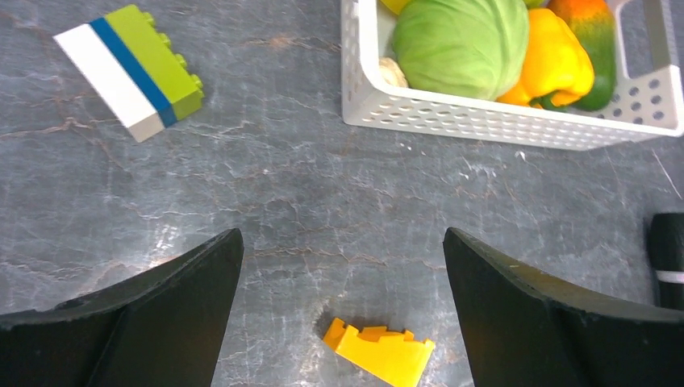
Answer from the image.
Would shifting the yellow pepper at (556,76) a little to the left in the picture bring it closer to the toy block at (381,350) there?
yes
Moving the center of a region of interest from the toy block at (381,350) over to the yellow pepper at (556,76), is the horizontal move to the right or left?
right
